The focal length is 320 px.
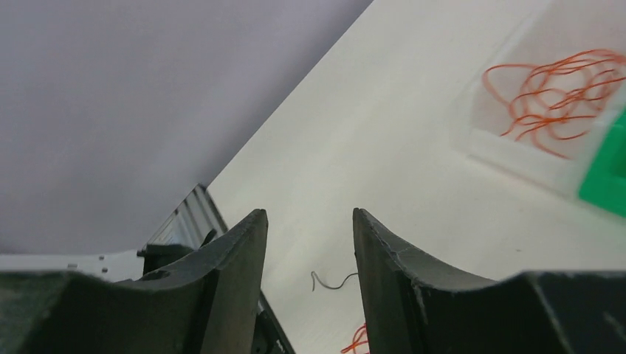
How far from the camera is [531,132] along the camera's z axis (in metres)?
0.336

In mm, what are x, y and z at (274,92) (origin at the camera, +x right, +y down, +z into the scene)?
(-78, -185, 688)

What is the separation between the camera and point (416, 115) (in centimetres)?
44.3

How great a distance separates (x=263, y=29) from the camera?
0.616 m

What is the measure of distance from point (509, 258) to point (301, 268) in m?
0.243

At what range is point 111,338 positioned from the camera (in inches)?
1.61

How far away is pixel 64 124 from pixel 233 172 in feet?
0.945

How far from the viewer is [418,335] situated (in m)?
0.061

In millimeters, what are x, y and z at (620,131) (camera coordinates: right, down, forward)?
(224, -34, 230)

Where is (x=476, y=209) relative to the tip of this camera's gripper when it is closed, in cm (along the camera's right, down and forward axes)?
(17.6, 1.7, 18.5)

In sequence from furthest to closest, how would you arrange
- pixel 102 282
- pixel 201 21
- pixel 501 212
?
1. pixel 201 21
2. pixel 501 212
3. pixel 102 282

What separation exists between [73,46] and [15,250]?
1.257 ft

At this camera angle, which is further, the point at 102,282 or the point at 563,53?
the point at 563,53

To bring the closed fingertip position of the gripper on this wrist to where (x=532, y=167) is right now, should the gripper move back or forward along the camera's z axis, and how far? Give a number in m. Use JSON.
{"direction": "forward", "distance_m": 0.143}

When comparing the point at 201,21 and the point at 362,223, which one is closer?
the point at 362,223

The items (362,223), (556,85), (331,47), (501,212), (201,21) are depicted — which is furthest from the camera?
(331,47)

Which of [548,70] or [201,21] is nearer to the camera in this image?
[548,70]

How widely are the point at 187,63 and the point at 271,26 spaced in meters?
0.176

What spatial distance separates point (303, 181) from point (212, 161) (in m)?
0.273

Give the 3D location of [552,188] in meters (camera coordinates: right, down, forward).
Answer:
(0.232, 0.010, 0.304)

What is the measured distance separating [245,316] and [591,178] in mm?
291

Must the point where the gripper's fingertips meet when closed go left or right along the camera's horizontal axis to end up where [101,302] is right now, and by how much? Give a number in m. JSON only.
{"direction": "left", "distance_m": 0.024}

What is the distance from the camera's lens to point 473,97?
32.0cm

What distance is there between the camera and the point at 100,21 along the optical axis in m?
0.484

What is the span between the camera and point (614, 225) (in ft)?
0.870

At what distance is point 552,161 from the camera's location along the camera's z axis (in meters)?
0.275

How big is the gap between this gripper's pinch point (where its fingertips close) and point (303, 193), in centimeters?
34.5
